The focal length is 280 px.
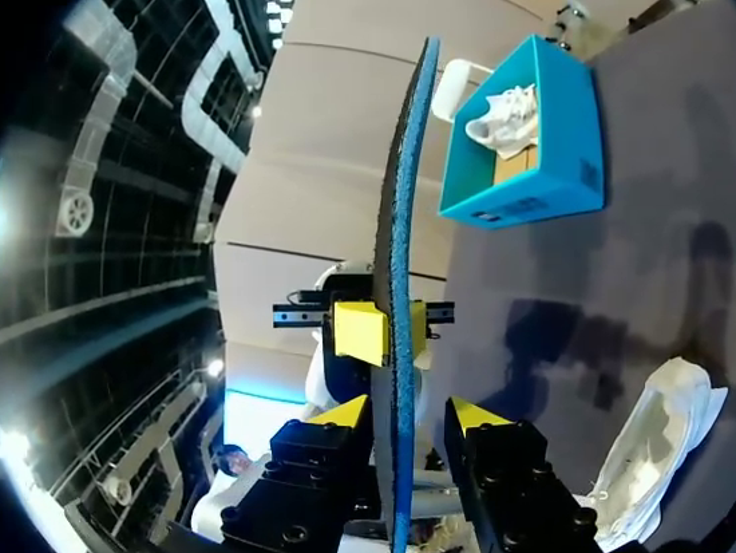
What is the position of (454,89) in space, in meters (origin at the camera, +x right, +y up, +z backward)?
(0.480, 1.174, -1.406)

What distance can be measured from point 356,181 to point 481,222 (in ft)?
4.166

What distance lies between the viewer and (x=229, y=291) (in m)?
1.682

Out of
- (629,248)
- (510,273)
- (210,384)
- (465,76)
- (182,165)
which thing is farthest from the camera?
(210,384)

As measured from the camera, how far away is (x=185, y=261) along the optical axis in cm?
458.7

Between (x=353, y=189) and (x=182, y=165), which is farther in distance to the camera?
(x=182, y=165)

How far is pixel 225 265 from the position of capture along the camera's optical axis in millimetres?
1587

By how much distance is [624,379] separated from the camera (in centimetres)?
22.1

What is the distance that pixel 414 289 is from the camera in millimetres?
1672

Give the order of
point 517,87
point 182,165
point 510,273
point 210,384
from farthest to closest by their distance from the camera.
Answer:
point 210,384, point 182,165, point 510,273, point 517,87

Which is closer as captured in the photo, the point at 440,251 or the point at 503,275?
the point at 503,275

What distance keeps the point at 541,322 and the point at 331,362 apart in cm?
38.4

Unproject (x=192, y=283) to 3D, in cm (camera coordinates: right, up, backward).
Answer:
(-355.0, -7.2, -485.9)

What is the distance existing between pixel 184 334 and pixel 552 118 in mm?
5992

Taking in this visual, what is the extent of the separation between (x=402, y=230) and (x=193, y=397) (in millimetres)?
6275

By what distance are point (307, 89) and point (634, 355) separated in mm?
2009

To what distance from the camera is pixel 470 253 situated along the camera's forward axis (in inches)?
29.43

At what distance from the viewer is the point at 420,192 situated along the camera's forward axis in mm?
1744

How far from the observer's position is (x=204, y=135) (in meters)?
3.854

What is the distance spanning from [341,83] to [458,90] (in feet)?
2.425

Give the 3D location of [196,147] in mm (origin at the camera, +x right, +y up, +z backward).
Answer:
(-3138, 2289, -3966)

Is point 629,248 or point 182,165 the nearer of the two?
point 629,248

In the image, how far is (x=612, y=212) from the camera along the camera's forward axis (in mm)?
282
